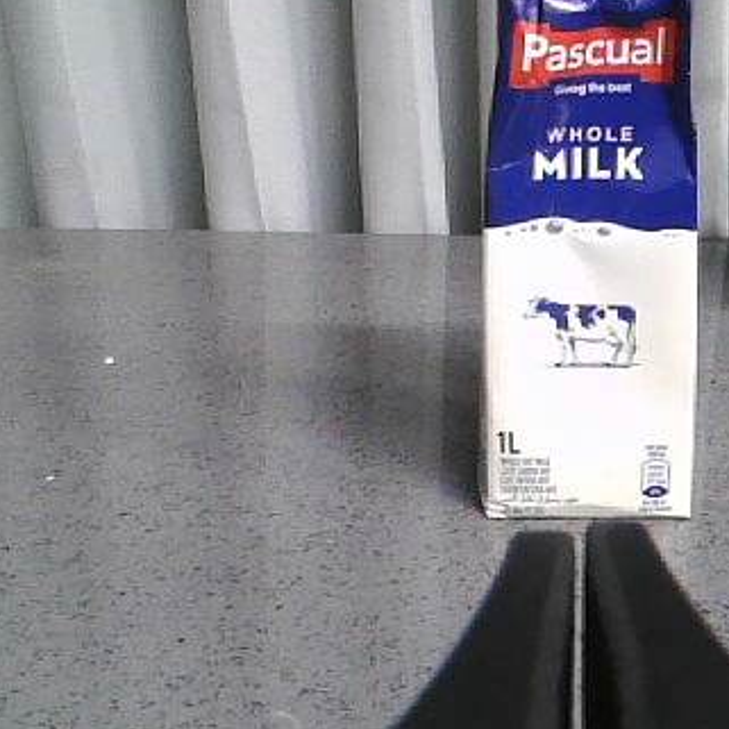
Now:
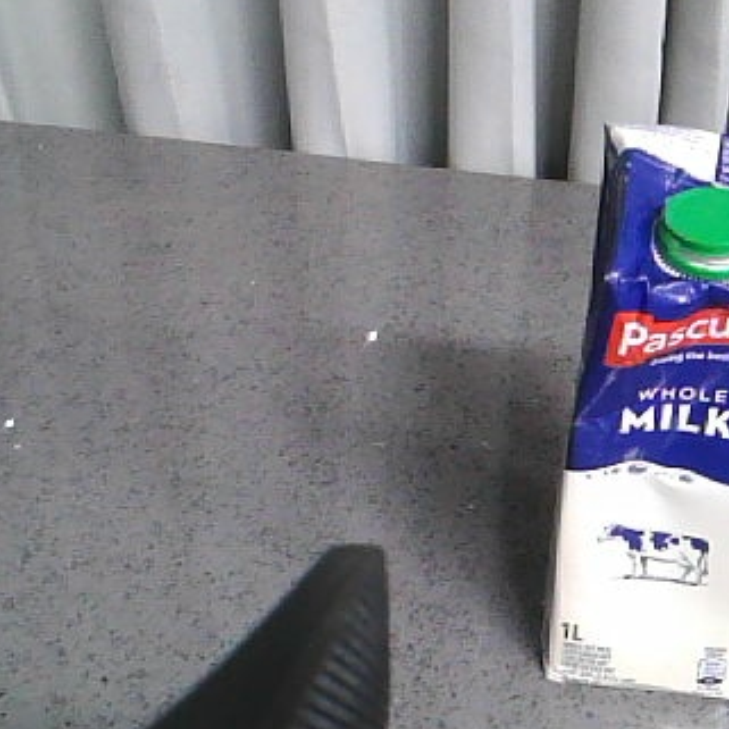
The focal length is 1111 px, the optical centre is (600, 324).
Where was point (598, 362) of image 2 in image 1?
[505, 90]
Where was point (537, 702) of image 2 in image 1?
[478, 533]
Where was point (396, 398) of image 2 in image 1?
[318, 360]
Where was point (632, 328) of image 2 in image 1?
[532, 39]
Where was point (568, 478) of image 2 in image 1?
[487, 237]
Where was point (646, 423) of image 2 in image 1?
[558, 169]
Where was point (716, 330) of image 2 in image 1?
[613, 55]
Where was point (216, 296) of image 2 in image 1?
[131, 311]
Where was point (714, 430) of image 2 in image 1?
[624, 172]
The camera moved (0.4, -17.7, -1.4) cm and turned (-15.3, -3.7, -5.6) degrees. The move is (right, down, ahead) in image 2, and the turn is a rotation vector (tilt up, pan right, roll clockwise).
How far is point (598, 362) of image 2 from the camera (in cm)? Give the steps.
Same point in image 1: (505, 90)
Lens distortion: small
Without the rotation = (505, 90) rotated by (15.3, 3.7, 5.6) degrees = (612, -251)
Shift in y = -251 − 362 = -613 px
Pixels from centre = -251 − 324 = -575 px
Depth = (focal length × move down − pixels from centre × move ahead) ÷ shift = (1111 × (-17.7) − (-575) × (-1.4)) ÷ (-613) = (-19664.7 − 805) ÷ (-613) = -20469.7 ÷ (-613) = 33.4 cm
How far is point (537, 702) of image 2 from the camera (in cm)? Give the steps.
Same point in image 1: (478, 533)
Lens distortion: small
Without the rotation = (478, 533) rotated by (15.3, 3.7, 5.6) degrees = (547, 225)
Shift in y = 225 − 702 = -477 px
Pixels from centre = 225 − 324 = -99 px
Depth = (focal length × move down − pixels from centre × move ahead) ÷ shift = (1111 × (-17.7) − (-99) × (-1.4)) ÷ (-477) = (-19664.7 − 138.6) ÷ (-477) = -19803.3 ÷ (-477) = 41.5 cm
